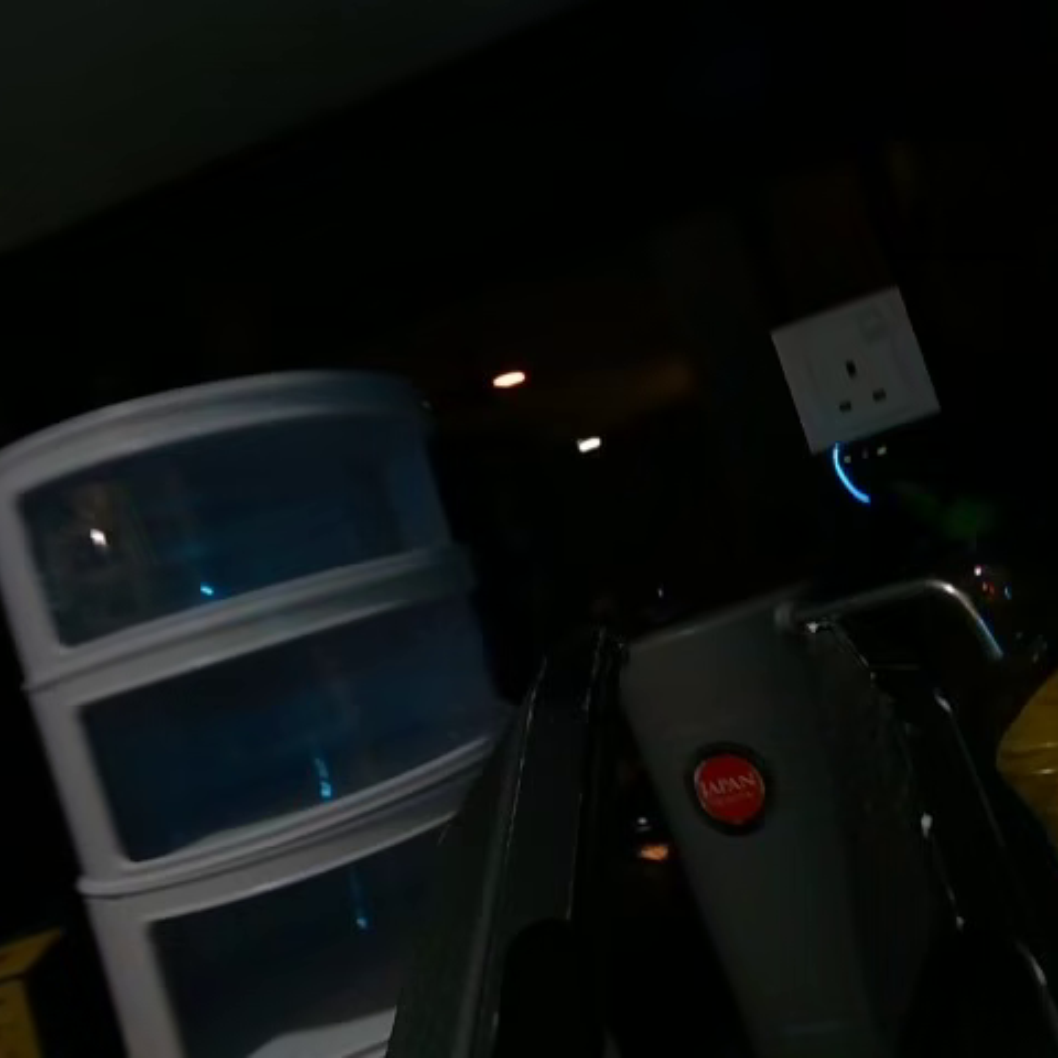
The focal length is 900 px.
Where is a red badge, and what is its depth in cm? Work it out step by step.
Location: (728, 783)
Opposite edges: (701, 759), (759, 817)
Span in the image = sqrt((759 - 701)^2 + (817 - 759)^2) = 82 px
Real span ≈ 3.9 cm
Distance = focal length * real span / span in the image = 900 * 3.9 / 82 = 42.8 cm
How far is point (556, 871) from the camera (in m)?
0.069
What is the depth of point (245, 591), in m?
0.429
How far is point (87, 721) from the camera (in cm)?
38.1
